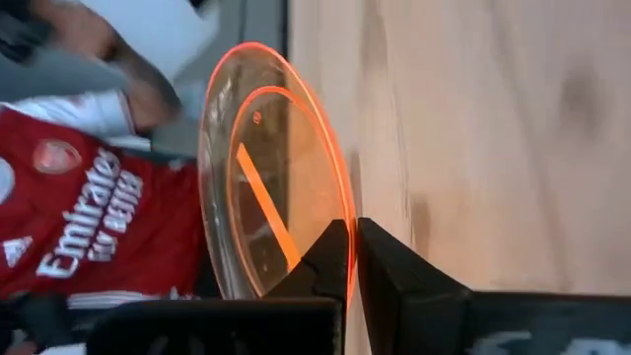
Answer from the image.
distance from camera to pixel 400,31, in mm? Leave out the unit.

273

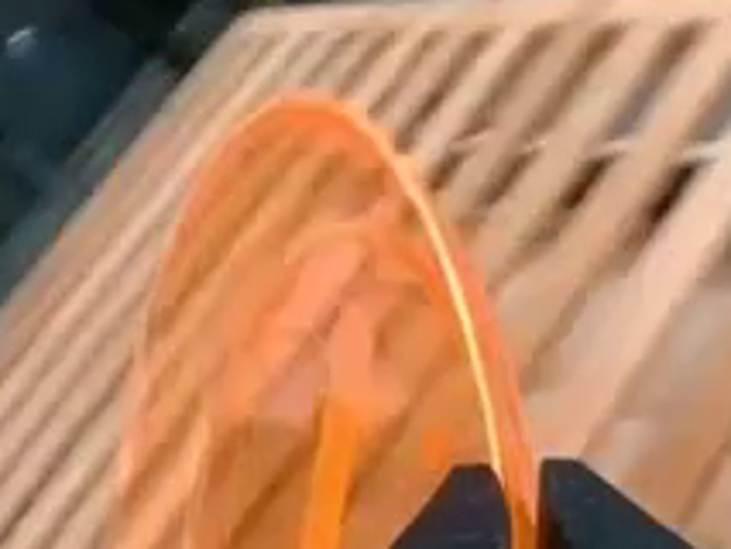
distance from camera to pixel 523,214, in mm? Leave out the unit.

273

